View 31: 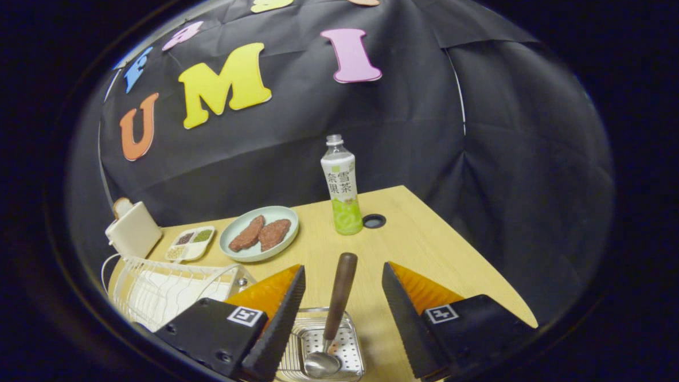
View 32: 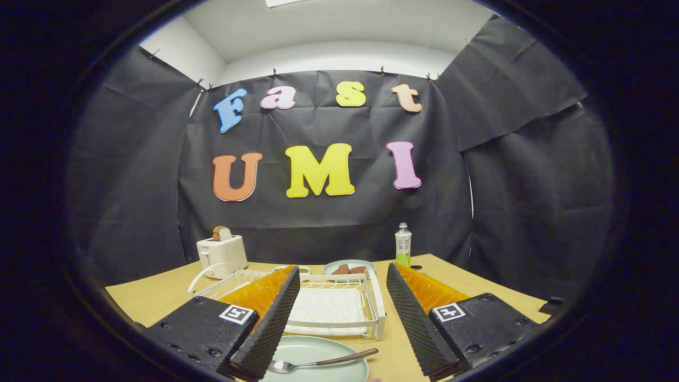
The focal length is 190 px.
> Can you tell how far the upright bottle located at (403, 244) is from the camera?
Approximately 61.0cm.
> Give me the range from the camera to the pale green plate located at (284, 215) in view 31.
The pale green plate located at (284, 215) in view 31 sits about 47.2cm away.
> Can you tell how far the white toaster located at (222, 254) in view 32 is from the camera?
Roughly 51.5cm from the viewpoint.
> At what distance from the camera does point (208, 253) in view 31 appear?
34.5cm or so.
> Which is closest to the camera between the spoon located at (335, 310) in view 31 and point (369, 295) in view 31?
Closer: the spoon located at (335, 310) in view 31
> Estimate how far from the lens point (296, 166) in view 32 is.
93.5cm.
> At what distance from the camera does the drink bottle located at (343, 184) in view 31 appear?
It's about 31.5cm away.
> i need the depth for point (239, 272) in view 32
Estimated at 45.8cm.
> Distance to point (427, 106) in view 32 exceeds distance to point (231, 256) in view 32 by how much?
45.0cm farther.
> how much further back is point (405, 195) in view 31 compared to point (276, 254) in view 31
Point (405, 195) in view 31 sits 14.6cm further back.
